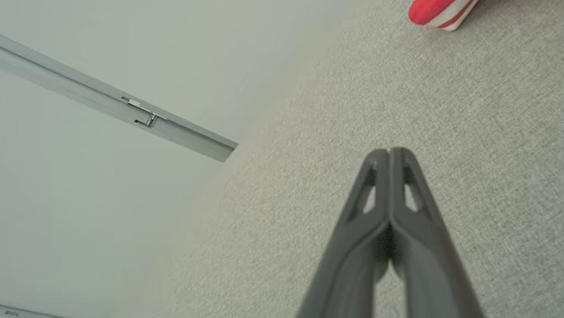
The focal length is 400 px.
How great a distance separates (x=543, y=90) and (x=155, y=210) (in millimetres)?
1044

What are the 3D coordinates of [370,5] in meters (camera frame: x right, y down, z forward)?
(0.077, -0.135, 0.340)

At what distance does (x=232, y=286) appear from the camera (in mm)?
337

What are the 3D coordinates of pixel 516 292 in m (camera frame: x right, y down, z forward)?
(0.090, 0.052, 0.143)

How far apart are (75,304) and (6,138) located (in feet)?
2.193

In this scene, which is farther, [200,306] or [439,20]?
[200,306]

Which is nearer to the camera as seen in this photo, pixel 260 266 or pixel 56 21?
pixel 260 266

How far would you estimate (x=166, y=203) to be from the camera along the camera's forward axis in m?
1.084

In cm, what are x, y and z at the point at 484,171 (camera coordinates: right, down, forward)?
(9.1, 0.7, 17.0)

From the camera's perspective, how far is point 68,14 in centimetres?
73.9

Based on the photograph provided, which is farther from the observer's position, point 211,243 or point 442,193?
point 211,243

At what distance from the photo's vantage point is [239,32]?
750mm

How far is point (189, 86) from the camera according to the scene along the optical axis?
0.850m

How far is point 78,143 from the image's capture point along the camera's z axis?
3.125ft

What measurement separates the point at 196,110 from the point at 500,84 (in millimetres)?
772

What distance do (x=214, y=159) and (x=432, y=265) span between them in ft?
3.032

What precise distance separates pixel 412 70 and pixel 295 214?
0.129 m

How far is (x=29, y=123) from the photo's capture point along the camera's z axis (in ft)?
3.005

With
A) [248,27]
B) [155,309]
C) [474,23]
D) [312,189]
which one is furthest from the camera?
[248,27]

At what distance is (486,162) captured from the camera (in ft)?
0.556

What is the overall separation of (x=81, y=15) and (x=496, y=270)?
775mm

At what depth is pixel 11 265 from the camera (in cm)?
125.2

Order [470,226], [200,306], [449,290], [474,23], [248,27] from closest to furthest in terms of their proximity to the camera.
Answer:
[449,290], [470,226], [474,23], [200,306], [248,27]
